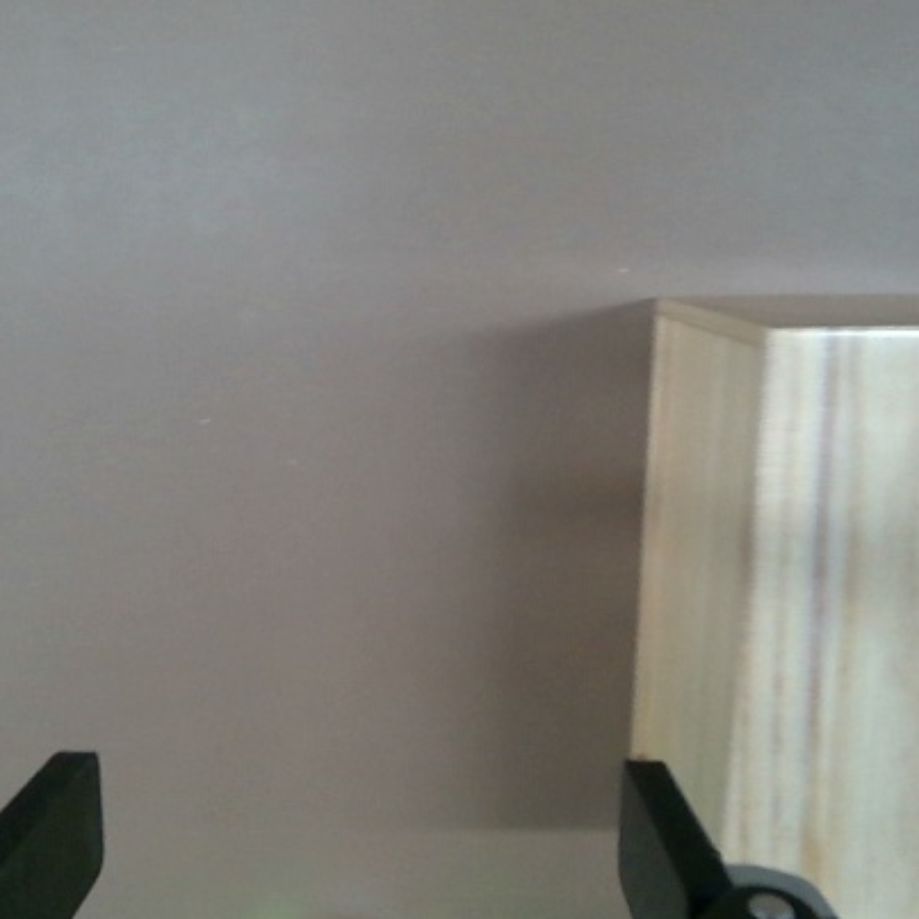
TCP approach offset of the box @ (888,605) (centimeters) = 24.6
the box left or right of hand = right
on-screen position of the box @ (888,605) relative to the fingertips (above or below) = above
